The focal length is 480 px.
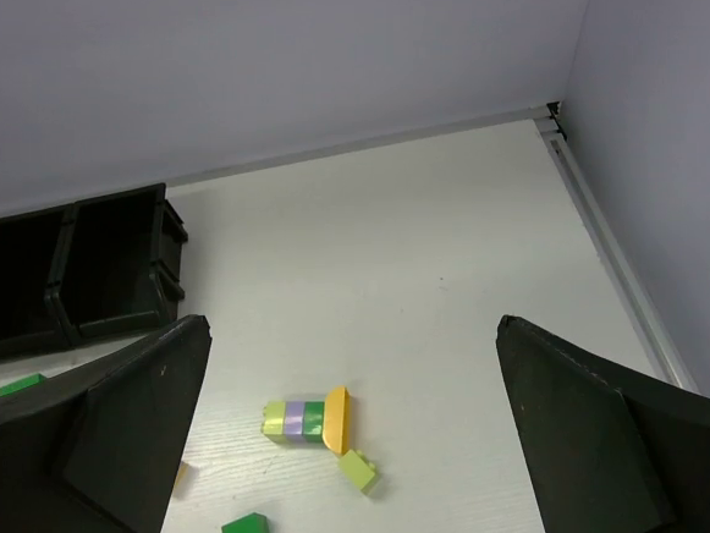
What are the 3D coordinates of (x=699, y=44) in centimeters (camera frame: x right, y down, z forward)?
(28.6, -18.4, 39.5)

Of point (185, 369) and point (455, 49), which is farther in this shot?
point (455, 49)

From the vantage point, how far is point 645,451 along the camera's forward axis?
7.4 centimetres

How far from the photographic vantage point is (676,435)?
0.219 ft

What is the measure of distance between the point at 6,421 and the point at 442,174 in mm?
604

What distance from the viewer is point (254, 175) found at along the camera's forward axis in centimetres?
68.2

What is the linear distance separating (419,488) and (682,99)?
42.2 cm

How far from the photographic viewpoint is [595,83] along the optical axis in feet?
1.865

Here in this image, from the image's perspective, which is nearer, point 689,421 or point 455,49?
point 689,421

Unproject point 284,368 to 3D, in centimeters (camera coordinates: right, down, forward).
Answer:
(-7.6, 10.9, 51.7)

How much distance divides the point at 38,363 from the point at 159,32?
16.19 inches

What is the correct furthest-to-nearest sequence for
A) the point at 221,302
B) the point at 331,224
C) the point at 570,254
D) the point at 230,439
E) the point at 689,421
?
1. the point at 331,224
2. the point at 221,302
3. the point at 570,254
4. the point at 230,439
5. the point at 689,421

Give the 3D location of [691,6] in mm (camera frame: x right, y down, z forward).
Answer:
(280, -217, 396)

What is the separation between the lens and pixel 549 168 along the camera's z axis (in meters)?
0.610

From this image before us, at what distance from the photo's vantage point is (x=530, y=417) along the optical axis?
0.397ft

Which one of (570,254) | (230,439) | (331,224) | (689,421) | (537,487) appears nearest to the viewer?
(689,421)

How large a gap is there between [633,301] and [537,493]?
1.518ft

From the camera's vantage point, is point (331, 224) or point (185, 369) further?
point (331, 224)

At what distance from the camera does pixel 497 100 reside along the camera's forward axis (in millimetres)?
664

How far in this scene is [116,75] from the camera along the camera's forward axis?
57.0cm

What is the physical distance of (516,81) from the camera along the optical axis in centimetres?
64.0

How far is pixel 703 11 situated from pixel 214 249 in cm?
55.0

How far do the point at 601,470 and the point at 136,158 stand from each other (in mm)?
719
